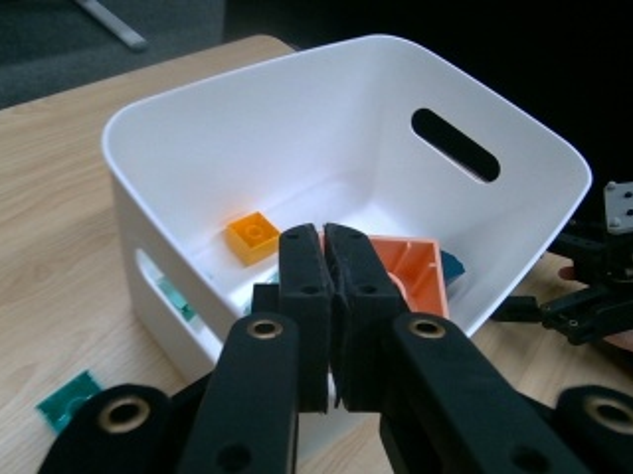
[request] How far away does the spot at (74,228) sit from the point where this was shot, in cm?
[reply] 31.5 cm
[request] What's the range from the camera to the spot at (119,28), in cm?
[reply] 154.8 cm
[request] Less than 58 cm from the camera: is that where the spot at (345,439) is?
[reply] yes
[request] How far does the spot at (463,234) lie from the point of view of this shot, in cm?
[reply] 37.0 cm
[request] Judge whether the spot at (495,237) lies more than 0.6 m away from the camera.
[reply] no
